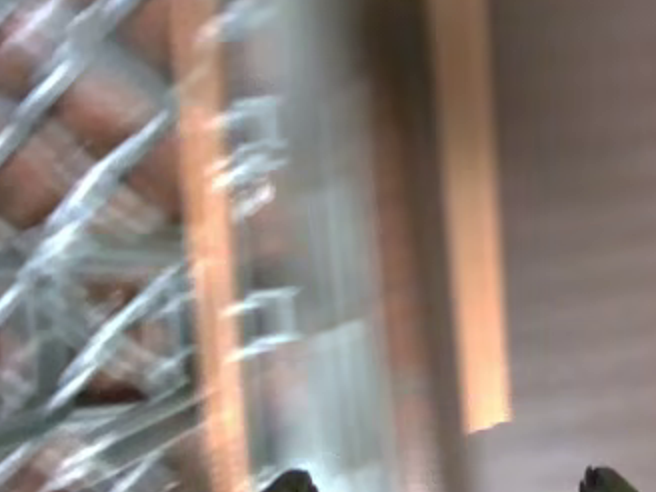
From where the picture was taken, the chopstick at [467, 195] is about 23.8 centimeters away.
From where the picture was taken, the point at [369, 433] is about 23.0 centimeters away.
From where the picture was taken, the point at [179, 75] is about 24.6 centimeters away.
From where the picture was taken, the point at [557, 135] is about 23.5 centimeters away.
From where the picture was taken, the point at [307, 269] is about 19.5 centimeters away.
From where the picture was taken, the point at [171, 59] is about 24.7 centimeters away.
